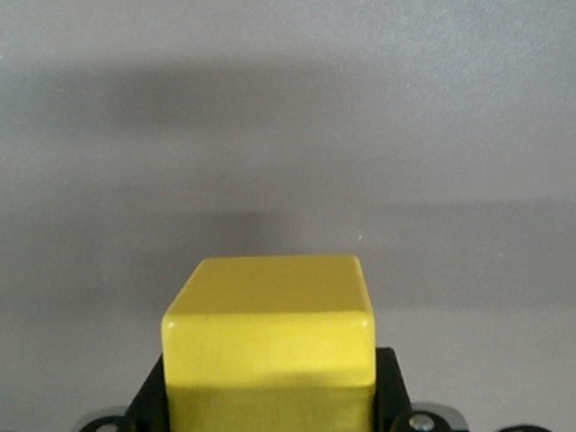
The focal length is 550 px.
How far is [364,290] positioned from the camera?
0.460 feet

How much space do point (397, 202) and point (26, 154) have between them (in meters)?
0.169

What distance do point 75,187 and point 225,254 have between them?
0.245 ft

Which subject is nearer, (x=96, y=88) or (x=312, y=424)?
(x=312, y=424)

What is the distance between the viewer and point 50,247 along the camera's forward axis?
0.261 meters

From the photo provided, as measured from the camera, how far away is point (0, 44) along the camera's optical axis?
0.780 feet

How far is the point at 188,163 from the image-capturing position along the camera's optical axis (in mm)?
246

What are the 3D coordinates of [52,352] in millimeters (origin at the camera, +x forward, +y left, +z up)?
(276, 114, -66)

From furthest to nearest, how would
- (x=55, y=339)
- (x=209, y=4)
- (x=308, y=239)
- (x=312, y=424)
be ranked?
(x=55, y=339)
(x=308, y=239)
(x=209, y=4)
(x=312, y=424)

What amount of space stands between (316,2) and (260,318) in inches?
5.90

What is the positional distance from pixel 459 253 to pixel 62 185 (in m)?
0.184

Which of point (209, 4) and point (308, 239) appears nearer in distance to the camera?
point (209, 4)

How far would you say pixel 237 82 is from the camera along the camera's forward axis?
0.770 ft

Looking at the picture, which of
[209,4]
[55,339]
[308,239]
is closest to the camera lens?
[209,4]

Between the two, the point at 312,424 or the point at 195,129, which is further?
the point at 195,129

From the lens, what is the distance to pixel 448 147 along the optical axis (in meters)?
0.236

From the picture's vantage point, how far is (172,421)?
13.7 cm

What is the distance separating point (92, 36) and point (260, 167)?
9.2 cm

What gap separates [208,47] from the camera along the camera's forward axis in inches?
9.12

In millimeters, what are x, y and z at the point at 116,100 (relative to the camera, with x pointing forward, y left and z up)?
(241, 75, 51)

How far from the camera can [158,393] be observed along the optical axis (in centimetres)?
13.7

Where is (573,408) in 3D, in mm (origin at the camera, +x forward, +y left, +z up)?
(265, -139, -94)

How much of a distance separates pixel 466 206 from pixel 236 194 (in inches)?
4.08
